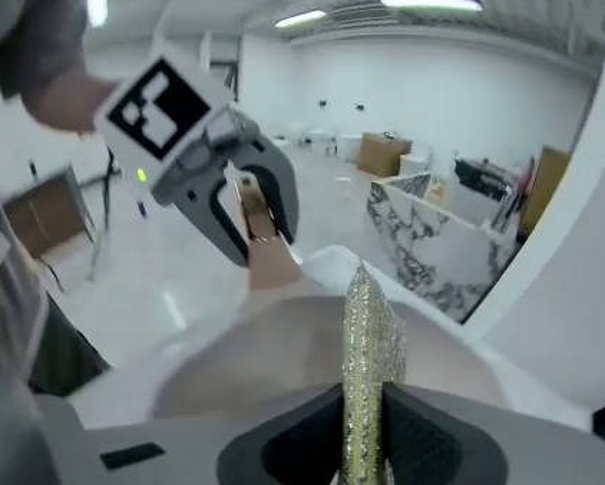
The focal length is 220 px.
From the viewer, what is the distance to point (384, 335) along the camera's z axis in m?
0.10

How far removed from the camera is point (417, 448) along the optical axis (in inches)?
1.91

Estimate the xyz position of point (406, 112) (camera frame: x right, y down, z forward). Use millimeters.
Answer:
(1746, -2476, 3491)

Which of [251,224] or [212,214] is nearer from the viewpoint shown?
[212,214]

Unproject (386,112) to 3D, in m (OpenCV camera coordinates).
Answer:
(1.474, -2.594, 3.811)

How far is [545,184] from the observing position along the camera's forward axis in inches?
26.81

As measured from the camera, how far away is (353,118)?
4.47 m

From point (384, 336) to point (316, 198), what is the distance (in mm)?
2985

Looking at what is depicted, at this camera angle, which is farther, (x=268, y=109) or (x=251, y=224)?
(x=268, y=109)

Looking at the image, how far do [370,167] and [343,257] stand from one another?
3.85 metres

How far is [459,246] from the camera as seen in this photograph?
1.588 feet

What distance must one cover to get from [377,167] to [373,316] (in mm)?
3993

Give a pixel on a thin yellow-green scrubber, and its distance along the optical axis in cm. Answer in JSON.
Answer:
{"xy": [363, 389], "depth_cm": 7.7}

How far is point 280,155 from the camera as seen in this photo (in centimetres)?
20.8

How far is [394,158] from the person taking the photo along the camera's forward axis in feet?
11.61

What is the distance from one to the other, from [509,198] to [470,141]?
340.3cm

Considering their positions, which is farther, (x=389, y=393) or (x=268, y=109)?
(x=268, y=109)

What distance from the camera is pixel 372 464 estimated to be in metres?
0.06

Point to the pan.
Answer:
(275, 360)
